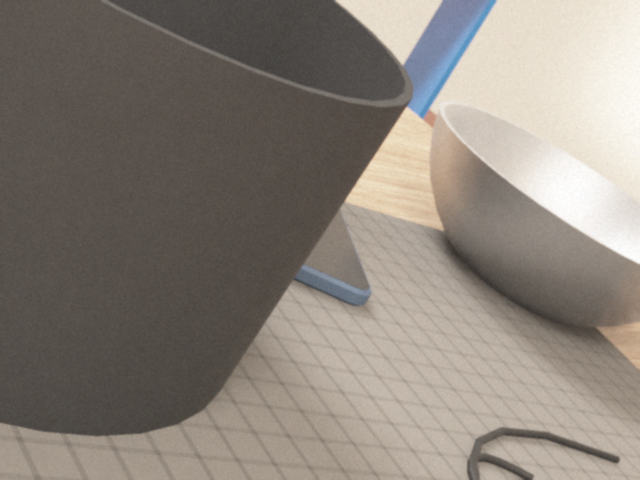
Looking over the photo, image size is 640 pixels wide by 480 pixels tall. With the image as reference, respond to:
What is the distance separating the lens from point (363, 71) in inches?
16.62

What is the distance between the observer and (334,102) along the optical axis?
0.318 metres

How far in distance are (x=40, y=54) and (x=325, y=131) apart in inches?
3.05

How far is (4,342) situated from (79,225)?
3.8 cm

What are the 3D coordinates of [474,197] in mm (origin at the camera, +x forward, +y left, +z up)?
(622, -77, 21)

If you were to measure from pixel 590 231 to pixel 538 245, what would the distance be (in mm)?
150

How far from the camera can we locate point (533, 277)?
2.038ft

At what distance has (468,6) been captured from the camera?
1.912m

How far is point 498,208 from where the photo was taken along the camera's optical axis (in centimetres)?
61.2

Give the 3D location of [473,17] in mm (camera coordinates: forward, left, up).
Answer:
(1856, -227, 329)

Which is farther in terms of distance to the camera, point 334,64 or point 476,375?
point 476,375

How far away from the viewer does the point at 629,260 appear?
1.965 feet

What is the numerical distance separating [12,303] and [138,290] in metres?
0.032

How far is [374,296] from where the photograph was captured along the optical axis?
55.7 cm

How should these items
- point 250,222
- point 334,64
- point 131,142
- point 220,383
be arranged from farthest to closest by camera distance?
point 334,64 → point 220,383 → point 250,222 → point 131,142

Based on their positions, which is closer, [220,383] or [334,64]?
[220,383]

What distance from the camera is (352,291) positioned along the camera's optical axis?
1.734 ft

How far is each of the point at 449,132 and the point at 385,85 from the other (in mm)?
239

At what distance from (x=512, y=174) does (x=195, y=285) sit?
1.466 feet

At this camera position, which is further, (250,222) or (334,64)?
(334,64)

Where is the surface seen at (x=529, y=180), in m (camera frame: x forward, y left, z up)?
(0.753, -0.126, 0.036)

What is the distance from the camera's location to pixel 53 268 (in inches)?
12.16

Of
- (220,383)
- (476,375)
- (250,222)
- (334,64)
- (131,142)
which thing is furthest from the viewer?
(476,375)
